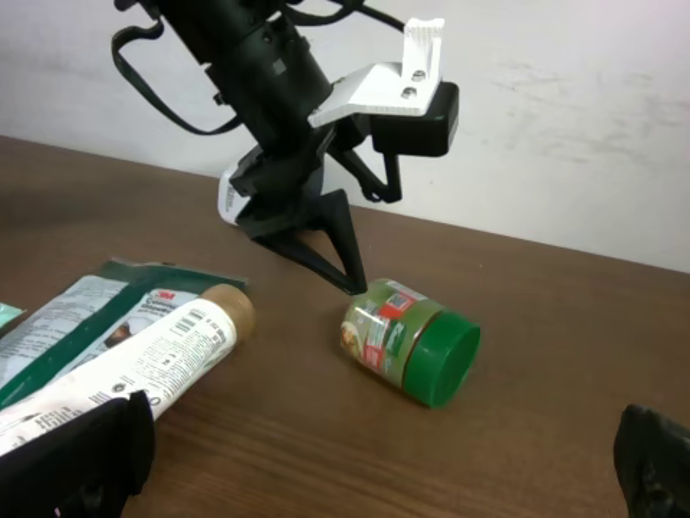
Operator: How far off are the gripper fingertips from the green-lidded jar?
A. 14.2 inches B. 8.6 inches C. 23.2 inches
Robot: B
